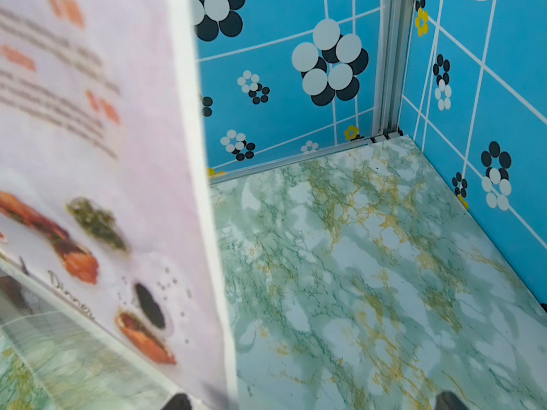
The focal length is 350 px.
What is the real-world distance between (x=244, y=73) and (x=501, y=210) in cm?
43.2

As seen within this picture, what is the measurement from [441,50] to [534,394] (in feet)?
1.38

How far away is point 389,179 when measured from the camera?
572 mm

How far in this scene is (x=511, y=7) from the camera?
355mm

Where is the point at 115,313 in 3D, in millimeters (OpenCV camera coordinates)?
(-48, 31, 111)

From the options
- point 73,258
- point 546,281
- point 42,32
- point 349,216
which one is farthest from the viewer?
point 349,216

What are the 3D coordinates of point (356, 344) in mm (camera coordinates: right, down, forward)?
(100, 154, 404)

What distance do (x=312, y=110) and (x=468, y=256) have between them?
36.3 cm

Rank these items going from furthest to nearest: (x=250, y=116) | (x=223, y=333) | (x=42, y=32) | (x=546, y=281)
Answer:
1. (x=250, y=116)
2. (x=546, y=281)
3. (x=223, y=333)
4. (x=42, y=32)

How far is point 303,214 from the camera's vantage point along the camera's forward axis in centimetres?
54.7

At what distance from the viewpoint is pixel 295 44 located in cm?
57.0

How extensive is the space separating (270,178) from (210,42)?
0.716 ft

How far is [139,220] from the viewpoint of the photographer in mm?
78

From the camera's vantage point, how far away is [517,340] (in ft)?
1.24

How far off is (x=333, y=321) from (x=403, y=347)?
3.40 inches

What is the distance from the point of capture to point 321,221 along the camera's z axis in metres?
0.53

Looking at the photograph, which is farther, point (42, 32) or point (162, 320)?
point (162, 320)

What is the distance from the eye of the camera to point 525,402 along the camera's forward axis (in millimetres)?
337

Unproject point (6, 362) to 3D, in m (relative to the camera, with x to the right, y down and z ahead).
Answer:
(-0.327, 0.182, 0.460)

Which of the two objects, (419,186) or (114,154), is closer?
(114,154)

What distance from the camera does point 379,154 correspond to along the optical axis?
617 millimetres

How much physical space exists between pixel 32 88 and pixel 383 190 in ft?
1.76
